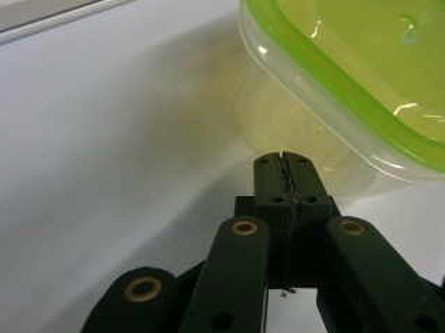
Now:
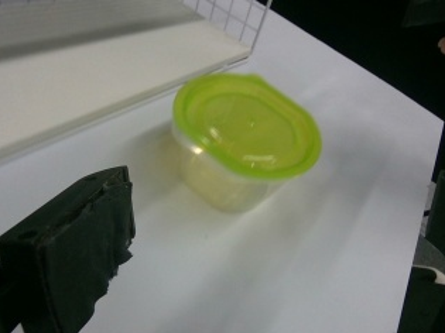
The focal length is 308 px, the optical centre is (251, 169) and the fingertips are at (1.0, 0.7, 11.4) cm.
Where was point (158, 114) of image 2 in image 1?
[205, 6]
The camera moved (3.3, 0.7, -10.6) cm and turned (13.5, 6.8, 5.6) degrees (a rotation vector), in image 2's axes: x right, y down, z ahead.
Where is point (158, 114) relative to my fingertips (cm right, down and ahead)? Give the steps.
In image 1: (205, 6)
Lens distortion: small
Without the rotation = (205, 6) rotated by (-13.5, -6.8, -5.6) degrees = (161, 93)
Shift in y = 93 - 114 = -21 px
Pixels from centre = 93 - 169 = -76 px
Depth = (focal length × move down - pixels from centre × move ahead) / shift = (308 × 0.7 - (-76) × (-10.6)) / (-21) = (215.6 - 805.6) / (-21) = -590 / (-21) = 28.1 cm
Right of the camera = (x - centre x) × depth / focal length = (158 - 251) × 28.1 / 308 = -8.5 cm
Down from the camera = (y - centre y) × depth / focal length = (114 - 169) × 28.1 / 308 = -5.0 cm
Offset = (right, down, depth) - fingertips = (-8.5, -5.0, 28.1) - (1.0, 0.7, 11.4) = (-9.5, -5.7, 16.7) cm
Between the fingers? no
